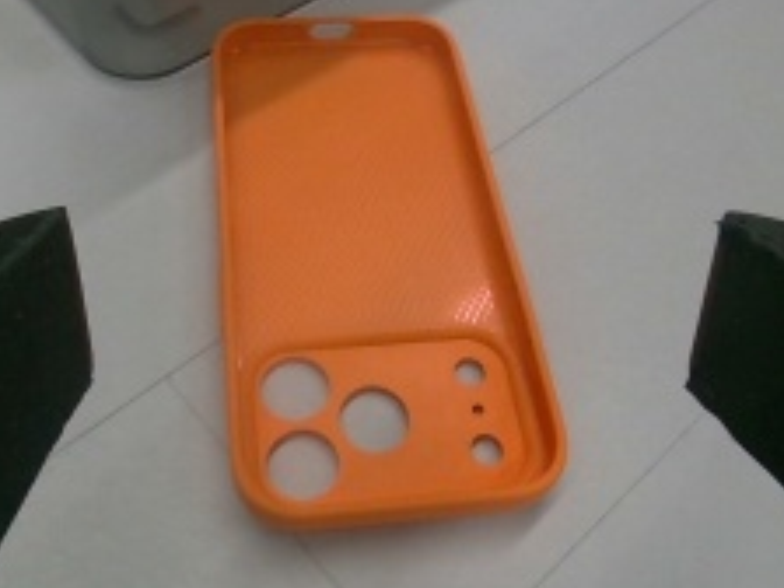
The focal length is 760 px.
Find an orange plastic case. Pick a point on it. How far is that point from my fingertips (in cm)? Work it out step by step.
Where the fingertips would meet: at (372, 285), depth ≈ 10.8 cm
Orange plastic case: at (372, 281), depth ≈ 20.0 cm
Ahead = object depth - fingertip depth = 20.0 - 10.8 = 9.2 cm
Right of the fingertips ≈ 0.4 cm
Down from the fingertips ≈ -0.5 cm
Total distance = √(ahead² + right² + down²) = √(9.2² + 0.4² + (-0.5)²) = 9.2 cm
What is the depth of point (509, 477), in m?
0.177
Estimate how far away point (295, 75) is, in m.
0.233
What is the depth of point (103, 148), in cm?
21.6
